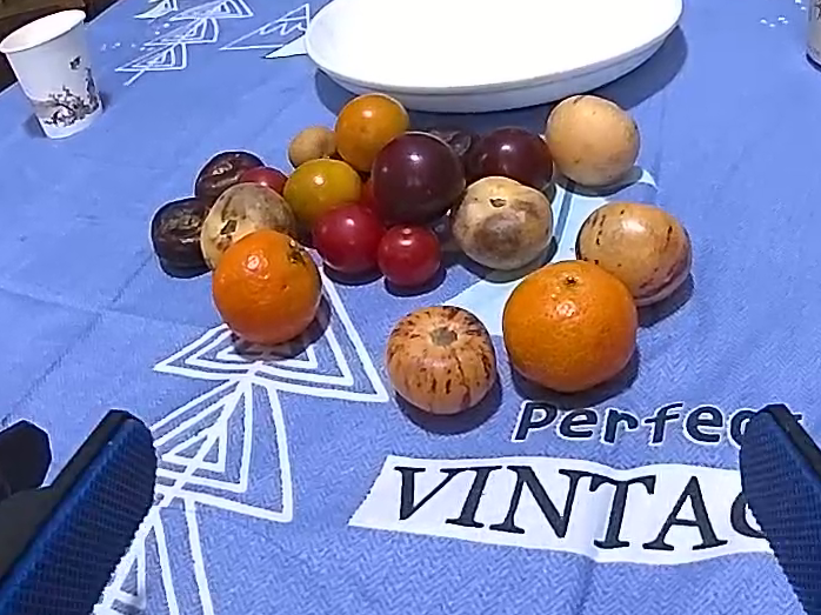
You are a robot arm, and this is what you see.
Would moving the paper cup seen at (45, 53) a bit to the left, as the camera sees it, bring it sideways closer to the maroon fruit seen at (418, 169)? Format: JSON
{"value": "no"}
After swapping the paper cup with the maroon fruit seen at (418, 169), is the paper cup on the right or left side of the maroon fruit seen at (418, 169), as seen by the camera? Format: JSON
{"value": "right"}
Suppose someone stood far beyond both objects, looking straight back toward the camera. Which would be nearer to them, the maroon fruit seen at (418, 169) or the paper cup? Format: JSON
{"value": "the paper cup"}
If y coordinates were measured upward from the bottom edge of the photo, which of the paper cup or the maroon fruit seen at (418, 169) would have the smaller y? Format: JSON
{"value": "the maroon fruit"}
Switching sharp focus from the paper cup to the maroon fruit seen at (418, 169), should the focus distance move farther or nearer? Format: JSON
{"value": "nearer"}
